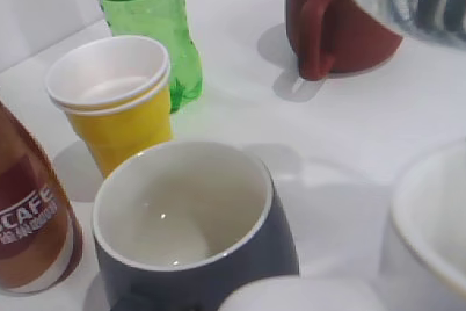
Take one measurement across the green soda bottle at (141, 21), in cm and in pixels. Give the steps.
Real size ≈ 5.4 cm
Opposite edges: (110, 28), (185, 12)
Size in the image = √((185 − 110)² + (28 − 12)²) = 77 px
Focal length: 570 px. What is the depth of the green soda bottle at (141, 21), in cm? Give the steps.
Depth = focal length × real size ÷ size in the image = 570 × 5.4 ÷ 77 = 40.0 cm
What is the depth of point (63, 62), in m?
0.343
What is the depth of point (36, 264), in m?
0.305
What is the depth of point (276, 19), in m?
0.508
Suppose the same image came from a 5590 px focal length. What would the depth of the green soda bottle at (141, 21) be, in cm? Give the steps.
Depth = focal length × real size ÷ size in the image = 5590 × 5.4 ÷ 77 = 392.0 cm
